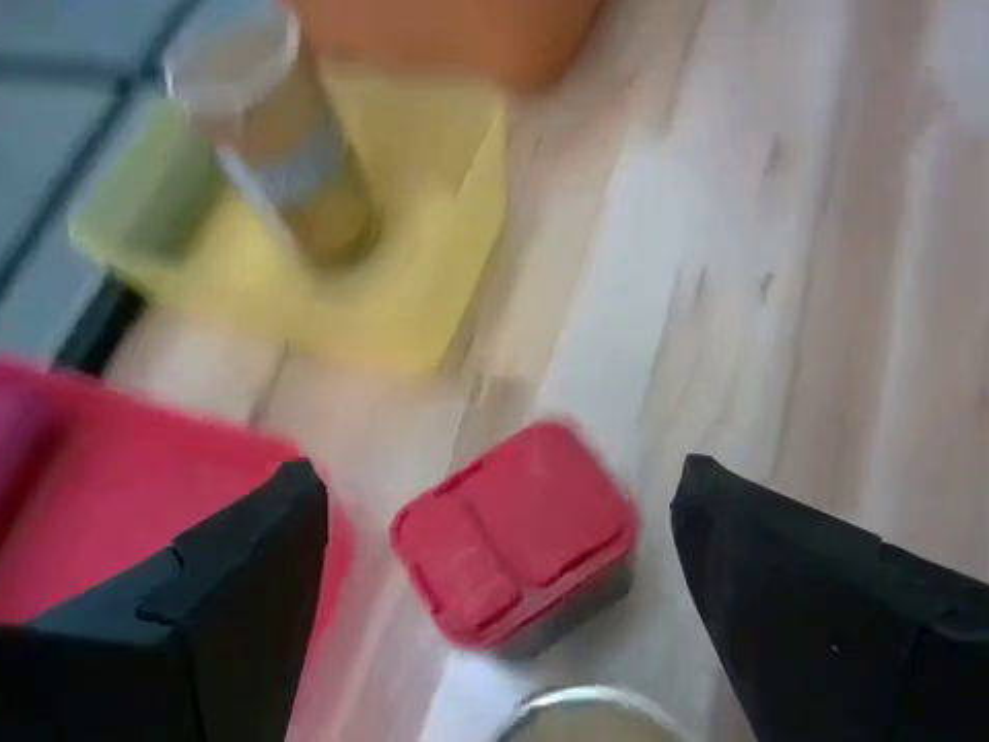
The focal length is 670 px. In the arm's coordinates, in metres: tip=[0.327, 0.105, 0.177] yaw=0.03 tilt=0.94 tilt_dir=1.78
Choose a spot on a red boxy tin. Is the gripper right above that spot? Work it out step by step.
Red boxy tin: pixel (516, 538)
Where the gripper would land: (554, 627)
Gap right in the image ≈ -0.008 m
Gap up in the image ≈ 0.021 m
Image right, in the arm's axes = (cos(yaw), sin(yaw)) = (cos(0.03), sin(0.03)) = (1.000, 0.030)
Image up, in the arm's axes = (-sin(yaw), cos(yaw)) = (-0.030, 1.000)
Move = gap right * image right + gap up * image up = -0.008 * (1.000, 0.030) + 0.021 * (-0.030, 1.000) = (-0.009, 0.021) m
Target = tip + move = (0.327, 0.105) + (-0.009, 0.021) = (0.318, 0.126) m
Length of the move = sqrt((-0.009)^2 + 0.021^2) = 0.023 m
Lined up (within 0.02 m)? 0.023 >= 0.02, so no
